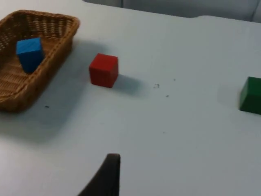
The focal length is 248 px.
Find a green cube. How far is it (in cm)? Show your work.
Location: (251, 94)
Endpoints: (249, 76), (249, 112)
Size in pixels = 112 - 76 = 36 px
Real size: about 7.0 cm
Depth = focal length * real size / size in pixels = 248 * 7.0 / 36 = 48.2 cm
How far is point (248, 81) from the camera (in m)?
0.49
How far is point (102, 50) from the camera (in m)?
0.65
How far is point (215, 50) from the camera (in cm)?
63.3
